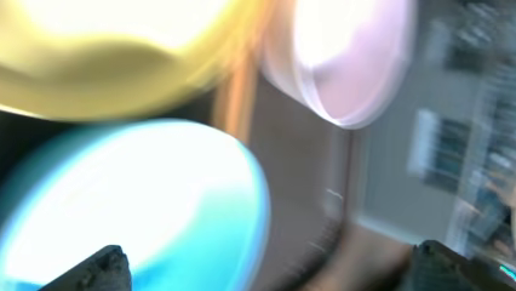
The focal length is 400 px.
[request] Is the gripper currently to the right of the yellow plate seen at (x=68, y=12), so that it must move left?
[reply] Yes.
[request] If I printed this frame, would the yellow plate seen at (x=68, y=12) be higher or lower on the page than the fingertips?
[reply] Higher.
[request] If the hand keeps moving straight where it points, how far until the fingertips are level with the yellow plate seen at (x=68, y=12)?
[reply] Approx. 8.8 centimetres.
